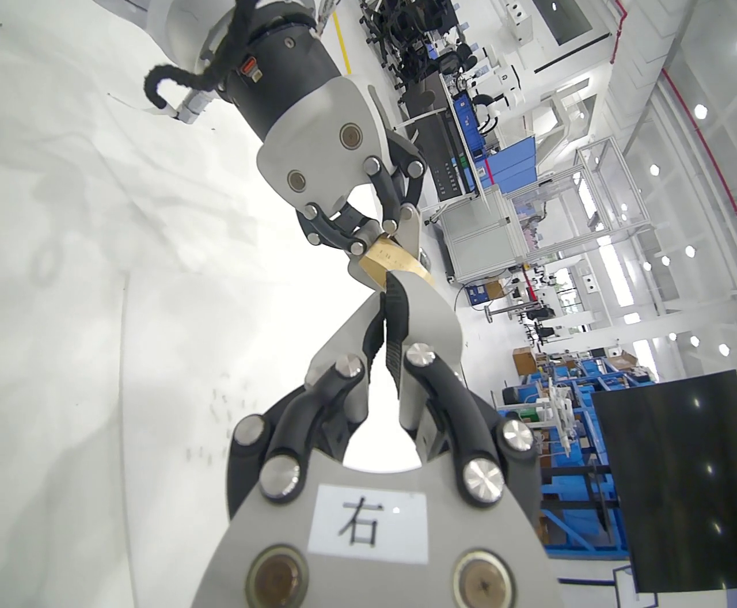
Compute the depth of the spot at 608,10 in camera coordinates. In camera coordinates, the spot at 608,10 has a depth of 3.80 meters.
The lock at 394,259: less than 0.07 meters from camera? nope
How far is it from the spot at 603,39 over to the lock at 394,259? A string stretched from the spot at 603,39 to the lock at 394,259 would measure 6.74 meters.
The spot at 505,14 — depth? From where the picture was taken, the spot at 505,14 is about 4.45 meters away.
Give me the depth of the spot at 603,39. From the viewpoint of this photo, the spot at 603,39 is 3.97 meters away.
